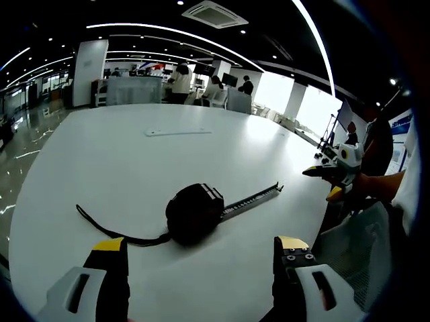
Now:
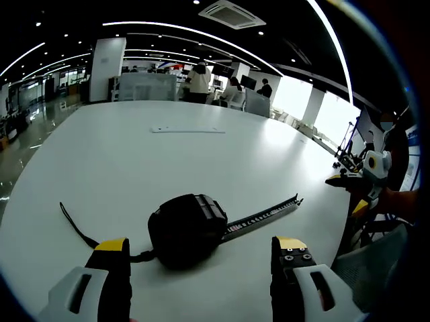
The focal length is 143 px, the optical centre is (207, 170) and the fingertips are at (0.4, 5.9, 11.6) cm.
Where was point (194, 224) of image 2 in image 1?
[203, 203]
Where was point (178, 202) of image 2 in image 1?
[189, 189]
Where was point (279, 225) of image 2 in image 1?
[264, 208]
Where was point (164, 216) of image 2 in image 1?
[180, 201]
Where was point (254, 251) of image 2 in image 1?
[245, 229]
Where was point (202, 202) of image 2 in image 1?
[206, 188]
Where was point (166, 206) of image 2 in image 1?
[181, 193]
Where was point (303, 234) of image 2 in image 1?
[286, 215]
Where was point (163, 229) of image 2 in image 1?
[180, 210]
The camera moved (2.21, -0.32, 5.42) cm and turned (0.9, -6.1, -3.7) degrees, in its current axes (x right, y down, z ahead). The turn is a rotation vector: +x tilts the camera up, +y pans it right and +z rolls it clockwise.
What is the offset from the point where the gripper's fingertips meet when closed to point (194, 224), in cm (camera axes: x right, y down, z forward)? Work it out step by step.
Same point in image 1: (203, 203)
Lens distortion: small
With the camera's turn undone = (203, 203) rotated by (-0.9, 6.1, 3.7) degrees = (216, 206)
Disparity in x = 216 − 194 = 22 px
Pixels from centre = 216 − 207 = 9 px
Depth = (focal length × move right − pixels from centre × move ahead) / disparity = (143 × 2.21 − 9 × 5.42) / 22 = (316.03 − 48.78) / 22 = 267.25 / 22 = 12.1 cm
Right of the camera ≈ -1.1 cm
Down from the camera ≈ 4.8 cm
From the fingertips = (right, down, depth) − fingertips = (-1.1, 4.8, 12.1) − (0.4, 5.9, 11.6) = (-1.5, -1.1, 0.5) cm
If I closed now, would that point be between the fingertips? maybe
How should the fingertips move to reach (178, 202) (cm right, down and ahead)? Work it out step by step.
Same point in image 1: (189, 189)
Lens distortion: small
With the camera's turn undone = (189, 189) rotated by (-0.9, 6.1, 3.7) degrees = (203, 190)
Disparity in x = 203 − 178 = 25 px
Pixels from centre = 203 − 207 = -4 px
Depth = (focal length × move right − pixels from centre × move ahead) / disparity = (143 × 2.21 − (-4) × 5.42) / 25 = (316.03 − (-21.68)) / 25 = 337.71 / 25 = 13.5 cm
Right of the camera = (x − centre x) × depth / focal length = (178 − 207) × 13.5 / 143 = -2.7 cm
Down from the camera = (y − centre y) × depth / focal length = (202 − 170) × 13.5 / 143 = 3.0 cm
From the fingertips = (right, down, depth) − fingertips = (-2.7, 3.0, 13.5) − (0.4, 5.9, 11.6) = (-3.1, -2.9, 1.9) cm
If I closed now, would that point be between the fingertips? no
